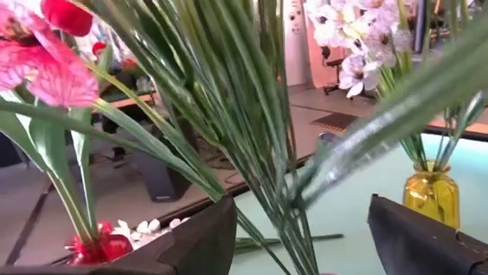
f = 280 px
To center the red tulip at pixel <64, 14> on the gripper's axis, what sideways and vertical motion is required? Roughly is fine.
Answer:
Move the gripper 7 inches to the left and 3 inches up.
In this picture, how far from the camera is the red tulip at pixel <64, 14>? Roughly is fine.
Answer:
Roughly 8 inches from the viewpoint.
